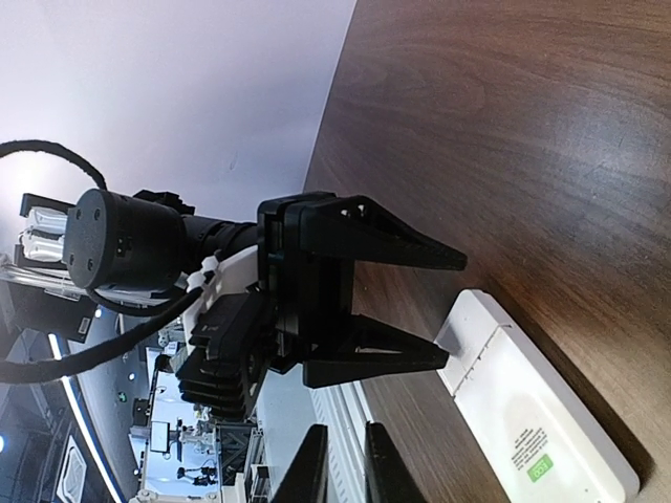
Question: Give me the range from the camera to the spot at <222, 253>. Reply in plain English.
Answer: The camera is 199 millimeters from the spot at <222, 253>.

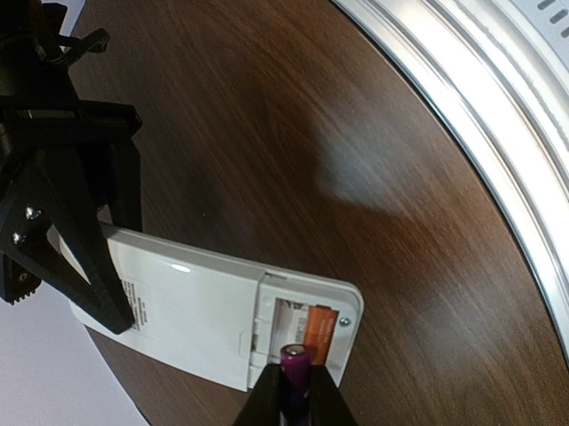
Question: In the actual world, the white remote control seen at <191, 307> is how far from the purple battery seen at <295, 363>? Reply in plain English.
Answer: 44 millimeters

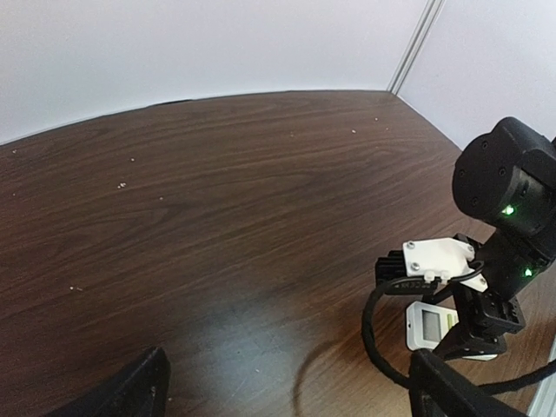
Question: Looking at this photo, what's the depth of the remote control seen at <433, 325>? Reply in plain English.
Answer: Estimated at 279 millimeters.

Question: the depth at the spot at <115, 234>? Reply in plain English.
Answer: Depth: 273 millimeters.

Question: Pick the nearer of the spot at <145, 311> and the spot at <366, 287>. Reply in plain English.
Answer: The spot at <145, 311>, by the look of it.

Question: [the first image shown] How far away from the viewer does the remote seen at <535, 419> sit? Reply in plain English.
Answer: About 125 millimeters from the camera.

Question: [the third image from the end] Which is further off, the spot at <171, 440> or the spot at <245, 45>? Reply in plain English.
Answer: I think the spot at <171, 440>.

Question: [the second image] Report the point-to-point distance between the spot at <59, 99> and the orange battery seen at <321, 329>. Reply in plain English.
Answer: I'd say 143 millimeters.

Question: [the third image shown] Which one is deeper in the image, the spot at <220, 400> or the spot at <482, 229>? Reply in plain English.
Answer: The spot at <482, 229>, I'd say.

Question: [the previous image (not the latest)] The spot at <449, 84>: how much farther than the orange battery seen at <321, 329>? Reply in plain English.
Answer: Around 56 millimeters, I think.

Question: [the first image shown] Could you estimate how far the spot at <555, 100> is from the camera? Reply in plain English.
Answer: The camera is 153 millimeters from the spot at <555, 100>.

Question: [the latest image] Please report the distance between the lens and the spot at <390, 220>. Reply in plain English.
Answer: 394 millimeters or so.

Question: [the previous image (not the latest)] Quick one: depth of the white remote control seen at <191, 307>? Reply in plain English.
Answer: That's 102 millimeters.

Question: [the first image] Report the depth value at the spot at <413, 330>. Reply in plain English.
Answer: Looks like 262 millimeters.

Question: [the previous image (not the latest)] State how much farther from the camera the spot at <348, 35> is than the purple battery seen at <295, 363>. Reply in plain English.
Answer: Approximately 90 millimeters.

